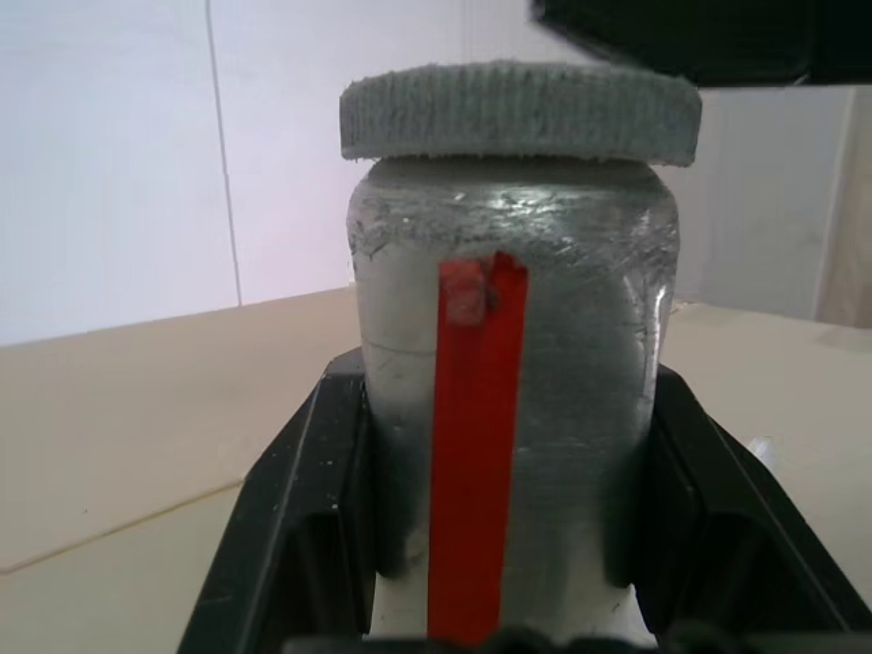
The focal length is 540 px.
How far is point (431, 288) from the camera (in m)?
0.061
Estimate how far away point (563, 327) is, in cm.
6.0
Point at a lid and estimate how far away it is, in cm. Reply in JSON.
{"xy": [519, 112], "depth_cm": 5.6}
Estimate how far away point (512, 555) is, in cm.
6.6
